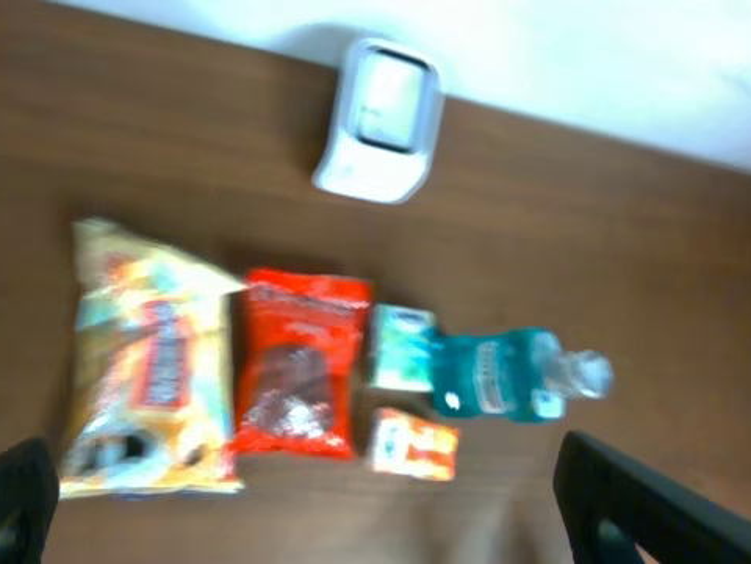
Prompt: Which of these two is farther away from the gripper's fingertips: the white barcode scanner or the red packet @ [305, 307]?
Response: The white barcode scanner

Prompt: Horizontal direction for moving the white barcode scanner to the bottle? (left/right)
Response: Right

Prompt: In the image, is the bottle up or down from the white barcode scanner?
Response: Down

